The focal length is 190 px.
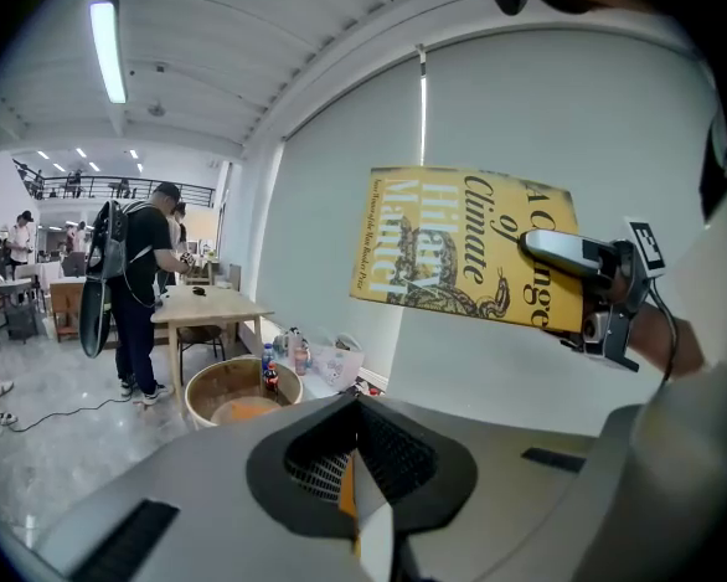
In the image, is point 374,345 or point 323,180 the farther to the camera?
point 323,180

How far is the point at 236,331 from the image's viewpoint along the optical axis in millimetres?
2051

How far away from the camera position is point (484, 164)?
0.603 metres

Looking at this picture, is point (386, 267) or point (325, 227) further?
point (325, 227)

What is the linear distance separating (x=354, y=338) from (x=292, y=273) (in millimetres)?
796

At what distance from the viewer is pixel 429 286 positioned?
0.555 feet

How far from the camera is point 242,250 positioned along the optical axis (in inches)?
75.84

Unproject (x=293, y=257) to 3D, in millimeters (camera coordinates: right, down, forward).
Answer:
(-574, -280, 1480)

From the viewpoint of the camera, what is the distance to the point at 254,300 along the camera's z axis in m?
1.992

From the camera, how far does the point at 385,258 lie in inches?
7.36

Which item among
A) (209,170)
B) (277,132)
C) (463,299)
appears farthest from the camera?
(209,170)

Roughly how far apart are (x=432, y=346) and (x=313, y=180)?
141.0 cm

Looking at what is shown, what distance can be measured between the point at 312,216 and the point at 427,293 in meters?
1.348

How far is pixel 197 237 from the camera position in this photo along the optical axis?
3634 mm

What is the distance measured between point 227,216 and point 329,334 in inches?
121.43

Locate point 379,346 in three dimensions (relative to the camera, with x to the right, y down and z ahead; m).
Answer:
(0.084, 0.299, 0.979)

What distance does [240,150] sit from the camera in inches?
83.93

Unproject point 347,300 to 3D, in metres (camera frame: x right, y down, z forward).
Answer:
(-0.091, 0.058, 1.098)

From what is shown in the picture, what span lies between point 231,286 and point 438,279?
232.8cm

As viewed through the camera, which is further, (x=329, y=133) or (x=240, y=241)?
(x=240, y=241)

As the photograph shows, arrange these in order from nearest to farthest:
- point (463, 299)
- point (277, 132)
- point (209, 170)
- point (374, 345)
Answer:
point (463, 299)
point (374, 345)
point (277, 132)
point (209, 170)

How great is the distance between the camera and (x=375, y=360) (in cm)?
99.8

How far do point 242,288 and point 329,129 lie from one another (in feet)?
6.118
